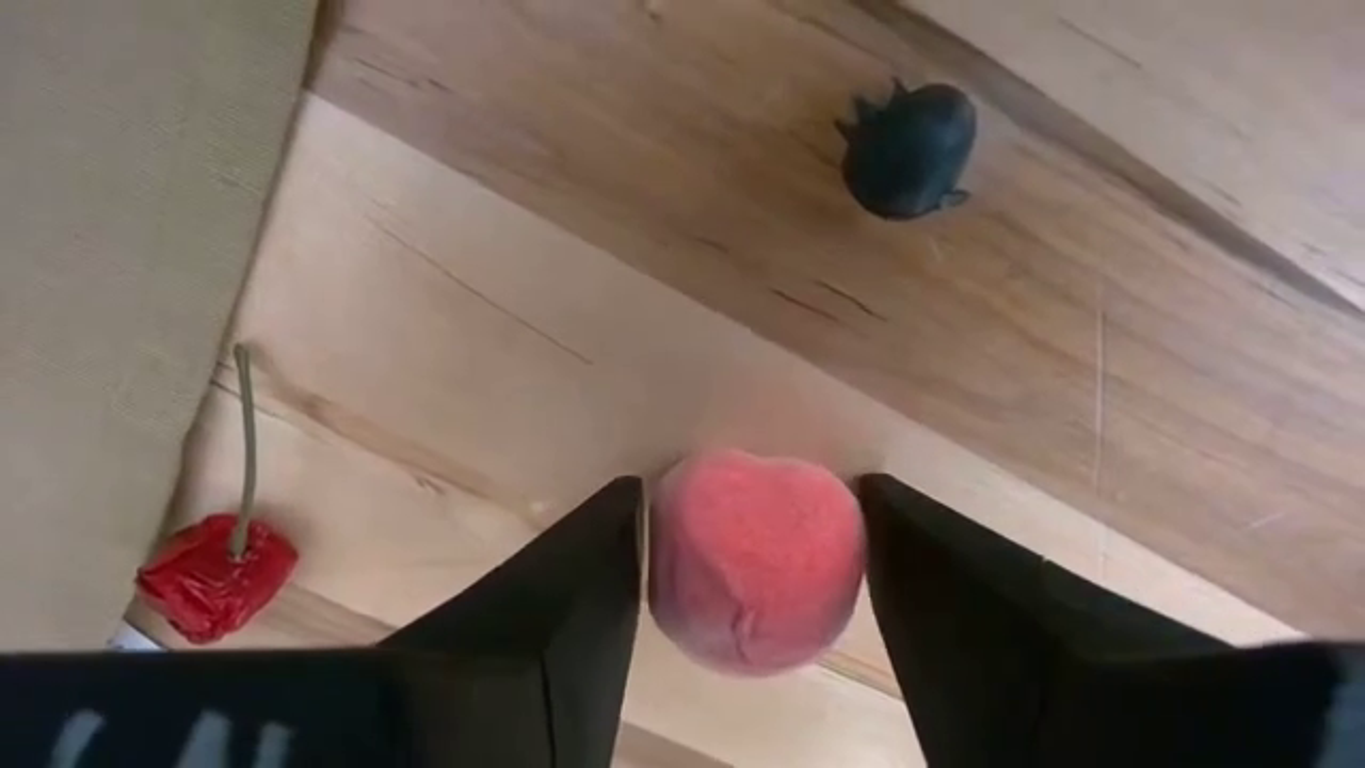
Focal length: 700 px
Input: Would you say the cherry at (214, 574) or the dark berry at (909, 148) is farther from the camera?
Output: The cherry, by depth.
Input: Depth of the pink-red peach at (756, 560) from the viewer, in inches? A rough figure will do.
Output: Around 4 in.
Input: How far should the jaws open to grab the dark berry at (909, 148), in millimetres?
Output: Probably around 14 mm.
